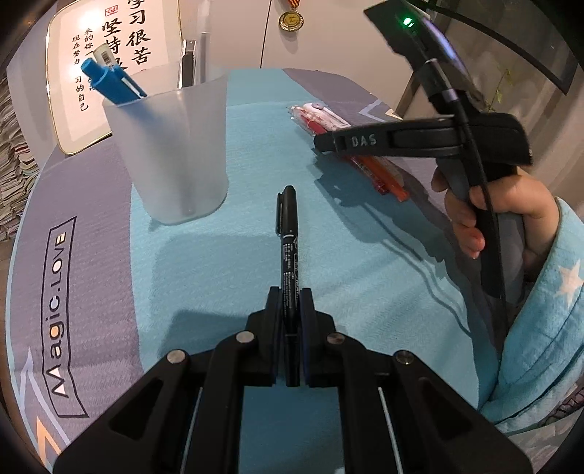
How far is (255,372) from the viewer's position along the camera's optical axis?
0.215ft

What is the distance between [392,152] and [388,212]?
0.088 meters

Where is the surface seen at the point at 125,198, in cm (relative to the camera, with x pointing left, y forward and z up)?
(13.8, 14.5, 3.3)

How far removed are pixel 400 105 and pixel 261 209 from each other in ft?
2.789

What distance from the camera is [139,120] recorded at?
71mm

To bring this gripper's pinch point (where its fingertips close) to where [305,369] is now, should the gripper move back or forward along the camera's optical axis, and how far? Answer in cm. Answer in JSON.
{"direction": "back", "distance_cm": 6.2}

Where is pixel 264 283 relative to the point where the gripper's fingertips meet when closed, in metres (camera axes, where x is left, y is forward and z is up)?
(0.017, 0.001, 0.008)

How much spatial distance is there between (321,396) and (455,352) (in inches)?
4.36

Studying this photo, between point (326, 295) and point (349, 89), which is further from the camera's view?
point (349, 89)

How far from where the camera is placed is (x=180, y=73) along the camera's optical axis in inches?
3.78

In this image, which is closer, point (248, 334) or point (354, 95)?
point (248, 334)

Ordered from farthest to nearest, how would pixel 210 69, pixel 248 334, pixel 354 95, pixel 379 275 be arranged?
pixel 354 95, pixel 379 275, pixel 210 69, pixel 248 334

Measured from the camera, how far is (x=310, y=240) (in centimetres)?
15.4

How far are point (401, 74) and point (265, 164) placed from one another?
751 millimetres

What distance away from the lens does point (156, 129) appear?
0.261ft

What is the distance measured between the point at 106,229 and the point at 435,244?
0.277 meters

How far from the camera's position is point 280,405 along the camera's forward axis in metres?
0.094

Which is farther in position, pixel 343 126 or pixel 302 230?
pixel 343 126

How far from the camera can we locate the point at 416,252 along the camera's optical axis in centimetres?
16.4

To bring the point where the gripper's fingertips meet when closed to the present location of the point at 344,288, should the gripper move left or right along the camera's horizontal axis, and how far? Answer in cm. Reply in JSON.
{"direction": "right", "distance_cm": 3.3}

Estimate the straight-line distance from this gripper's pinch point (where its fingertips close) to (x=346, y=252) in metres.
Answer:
0.051

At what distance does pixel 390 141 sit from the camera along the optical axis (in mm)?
103

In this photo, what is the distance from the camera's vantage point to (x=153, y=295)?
11.3cm

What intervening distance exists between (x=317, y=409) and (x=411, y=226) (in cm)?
16.2

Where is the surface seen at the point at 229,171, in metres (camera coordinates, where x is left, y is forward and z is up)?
(0.053, 0.177, 0.056)

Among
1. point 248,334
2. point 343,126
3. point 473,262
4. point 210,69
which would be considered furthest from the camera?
point 343,126

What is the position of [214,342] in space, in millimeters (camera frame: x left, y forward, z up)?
(43, 107, -57)
